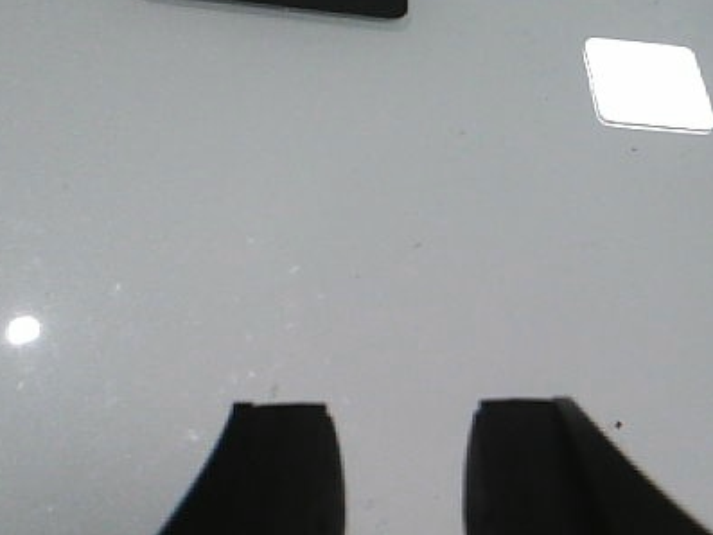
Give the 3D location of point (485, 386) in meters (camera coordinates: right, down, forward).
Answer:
(0.057, 0.052, 0.389)

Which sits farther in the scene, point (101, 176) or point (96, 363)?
point (101, 176)

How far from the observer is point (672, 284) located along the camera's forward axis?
0.433m

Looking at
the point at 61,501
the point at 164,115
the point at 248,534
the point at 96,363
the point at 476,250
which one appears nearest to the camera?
the point at 248,534

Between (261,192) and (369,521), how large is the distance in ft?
0.560

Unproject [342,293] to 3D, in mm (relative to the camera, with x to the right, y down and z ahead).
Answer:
(-7, 12, 409)

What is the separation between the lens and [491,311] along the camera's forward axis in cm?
41.2

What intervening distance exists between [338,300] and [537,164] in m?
0.143

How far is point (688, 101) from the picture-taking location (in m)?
0.513

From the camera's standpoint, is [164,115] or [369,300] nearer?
[369,300]

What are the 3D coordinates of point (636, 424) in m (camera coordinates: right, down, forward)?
(0.122, 0.068, 0.386)

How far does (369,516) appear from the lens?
0.350 m

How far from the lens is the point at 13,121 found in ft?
1.472

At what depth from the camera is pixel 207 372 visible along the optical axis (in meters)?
0.379

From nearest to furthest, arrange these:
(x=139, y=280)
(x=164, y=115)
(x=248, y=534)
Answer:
1. (x=248, y=534)
2. (x=139, y=280)
3. (x=164, y=115)

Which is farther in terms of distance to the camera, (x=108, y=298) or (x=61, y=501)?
(x=108, y=298)

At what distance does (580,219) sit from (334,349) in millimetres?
151

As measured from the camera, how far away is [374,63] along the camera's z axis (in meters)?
0.503

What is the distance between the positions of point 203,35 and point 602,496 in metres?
0.458

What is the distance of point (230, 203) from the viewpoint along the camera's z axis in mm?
433

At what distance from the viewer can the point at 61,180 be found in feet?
1.411

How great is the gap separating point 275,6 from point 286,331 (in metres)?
0.224

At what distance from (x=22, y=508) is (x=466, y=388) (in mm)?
182
